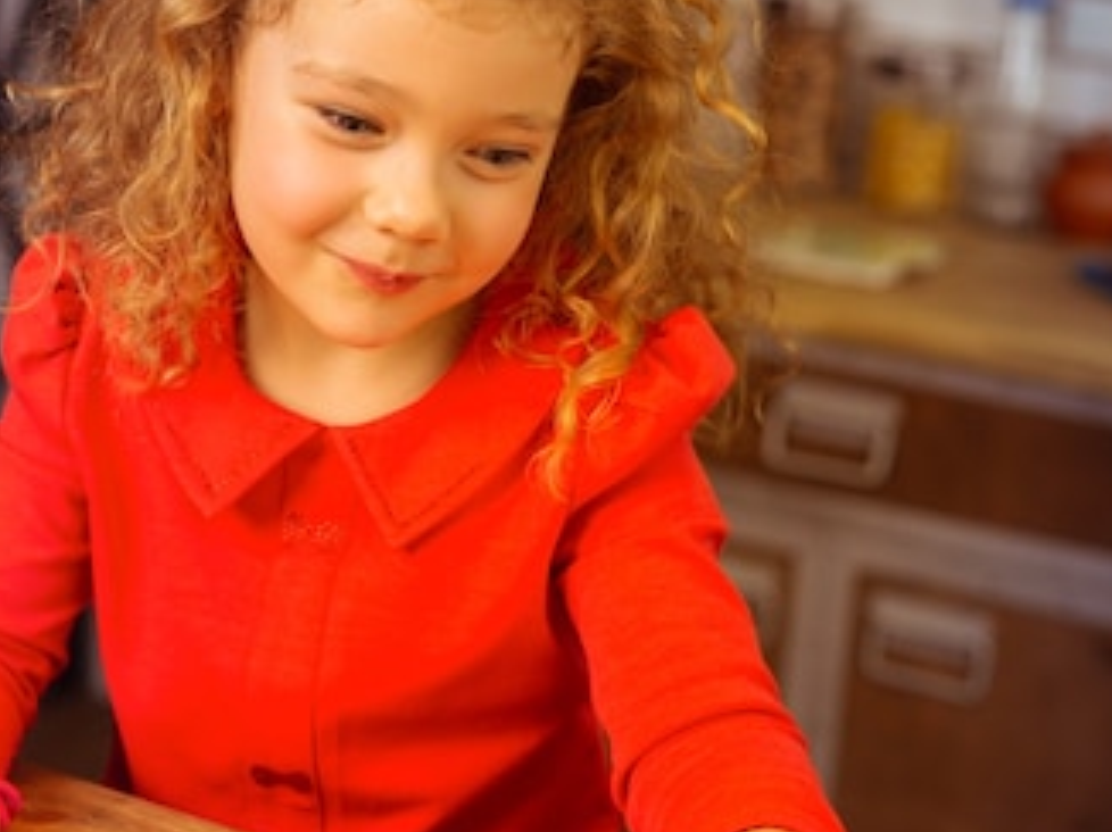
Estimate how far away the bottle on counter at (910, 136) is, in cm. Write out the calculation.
Edge pixels: (909, 57), (897, 216)
Real size ≈ 20.1 cm
Apparent size = √((909 - 897)² + (216 - 57)²) = 159 px
Focal length ≈ 2550 px
Distance = focal length · real size / apparent size = 2550 · 20.1 / 159 = 322.4 cm
